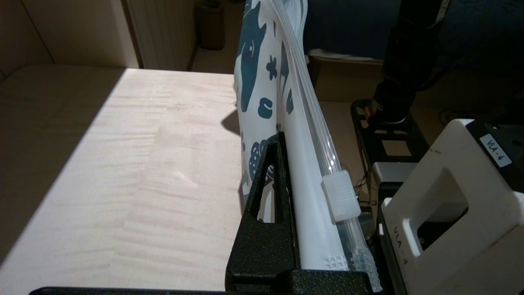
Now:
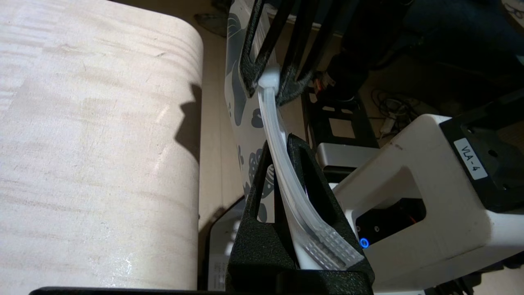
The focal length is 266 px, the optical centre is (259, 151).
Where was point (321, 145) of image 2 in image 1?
[376, 164]
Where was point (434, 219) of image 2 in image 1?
[475, 210]
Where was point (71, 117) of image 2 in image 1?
[185, 146]
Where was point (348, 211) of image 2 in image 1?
[406, 220]
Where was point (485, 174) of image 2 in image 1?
[510, 161]
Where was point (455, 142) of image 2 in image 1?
[480, 139]
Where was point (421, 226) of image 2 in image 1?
[466, 220]
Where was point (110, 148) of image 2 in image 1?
[209, 163]
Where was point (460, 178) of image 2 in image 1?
[490, 168]
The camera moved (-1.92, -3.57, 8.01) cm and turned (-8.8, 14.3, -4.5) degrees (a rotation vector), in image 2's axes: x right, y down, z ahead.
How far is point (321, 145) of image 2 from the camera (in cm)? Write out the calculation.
Match in image 1: (376, 164)
Lens distortion: small
Without the rotation = (376, 164) rotated by (8.8, -14.3, 4.5) degrees = (304, 129)
Parallax in x = 304 − 321 = -17 px
Pixels from centre = 304 − 259 = 45 px
Depth = (focal length × move right − pixels from centre × move ahead) ÷ parallax = (266 × (-1.92) − 45 × 8.01) ÷ (-17) = (-510.72 − 360.45) ÷ (-17) = -871.17 ÷ (-17) = 51.2 cm
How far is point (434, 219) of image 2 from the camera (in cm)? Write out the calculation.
Match in image 1: (475, 210)
Lens distortion: too large to triangulate
Depth by eye ≈ 25.4 cm
